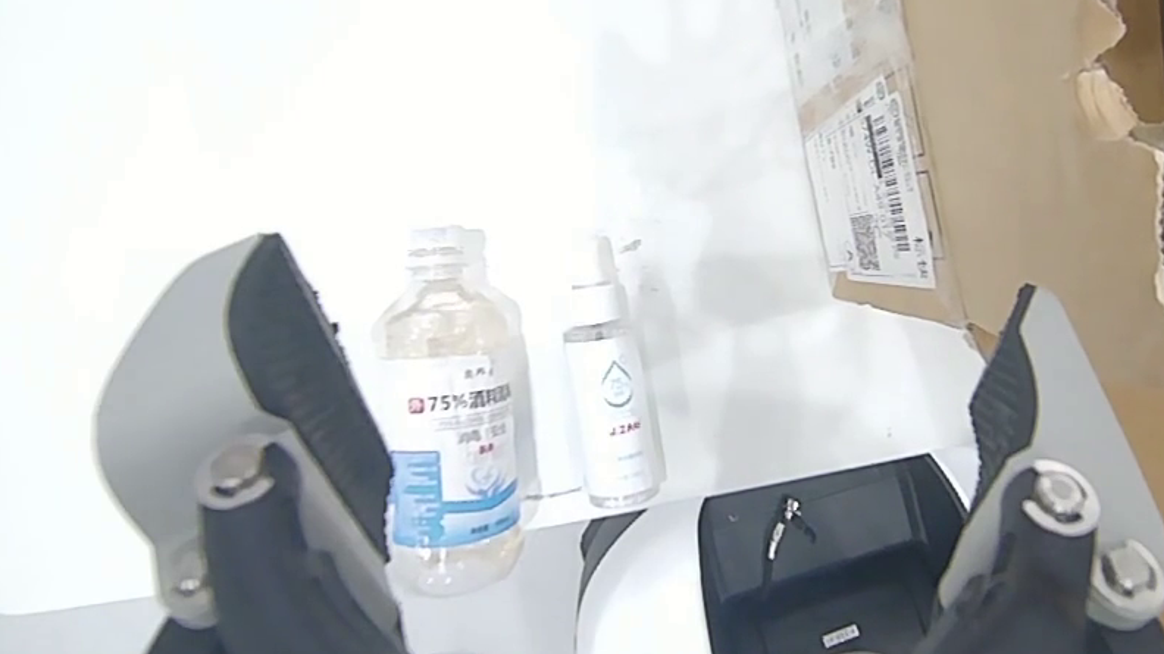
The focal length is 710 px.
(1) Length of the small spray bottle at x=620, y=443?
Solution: Approximately 14.7 cm
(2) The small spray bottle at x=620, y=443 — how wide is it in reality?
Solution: Approximately 3.8 cm
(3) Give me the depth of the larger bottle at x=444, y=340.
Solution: Approximately 34.1 cm
